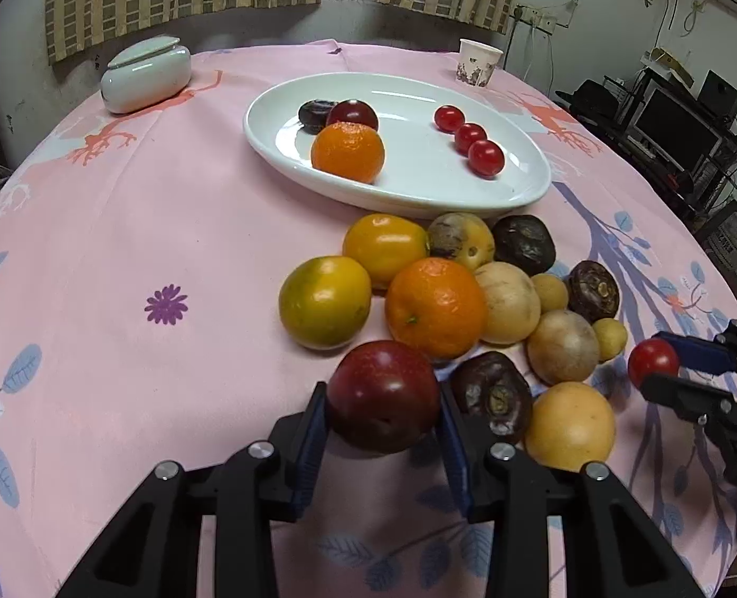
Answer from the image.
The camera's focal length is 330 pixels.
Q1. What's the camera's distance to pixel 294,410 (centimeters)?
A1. Around 12.5 cm.

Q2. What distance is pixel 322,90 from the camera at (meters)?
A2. Roughly 0.282 m from the viewpoint.

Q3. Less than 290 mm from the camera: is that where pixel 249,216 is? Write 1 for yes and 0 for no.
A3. 1

